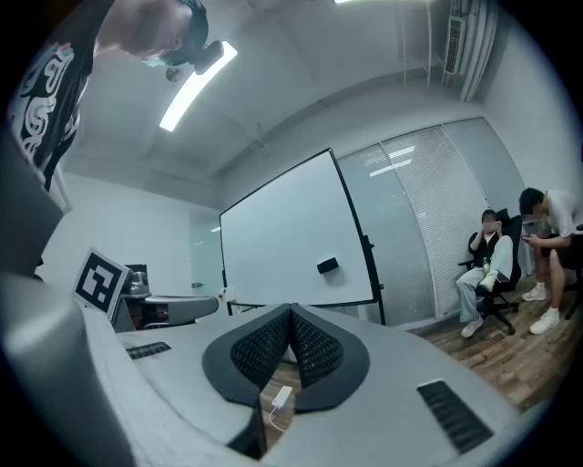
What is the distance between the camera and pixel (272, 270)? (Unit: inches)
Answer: 34.3
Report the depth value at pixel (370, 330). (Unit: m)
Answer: 0.060
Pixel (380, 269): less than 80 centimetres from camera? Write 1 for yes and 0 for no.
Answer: 0
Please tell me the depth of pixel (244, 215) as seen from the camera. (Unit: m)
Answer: 1.083
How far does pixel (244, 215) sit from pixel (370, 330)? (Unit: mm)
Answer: 1126
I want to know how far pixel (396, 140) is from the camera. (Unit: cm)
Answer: 141.7
